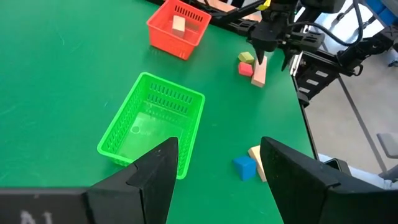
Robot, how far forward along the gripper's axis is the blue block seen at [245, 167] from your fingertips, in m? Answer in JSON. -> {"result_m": 0.183}
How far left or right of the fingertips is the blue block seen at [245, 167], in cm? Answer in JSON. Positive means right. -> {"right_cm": 6.2}
